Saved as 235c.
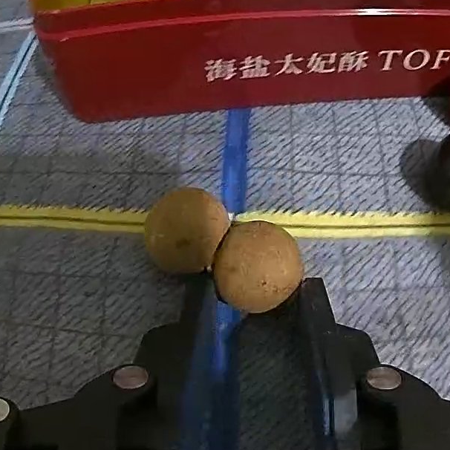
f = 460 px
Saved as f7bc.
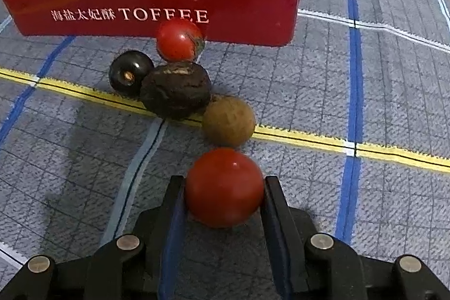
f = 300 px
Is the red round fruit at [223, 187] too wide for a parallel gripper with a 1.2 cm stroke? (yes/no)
Yes
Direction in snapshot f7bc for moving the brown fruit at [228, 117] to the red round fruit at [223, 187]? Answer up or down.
Down
